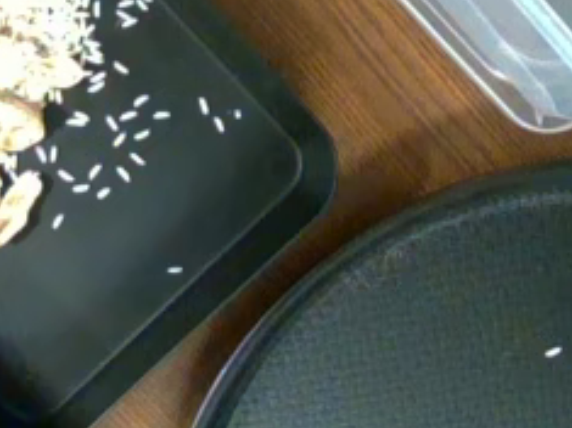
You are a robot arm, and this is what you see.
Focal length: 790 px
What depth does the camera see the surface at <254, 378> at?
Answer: 33.8 cm
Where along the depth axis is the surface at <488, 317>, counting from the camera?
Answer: 34.2 cm
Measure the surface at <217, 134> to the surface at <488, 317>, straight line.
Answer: 13.9 cm
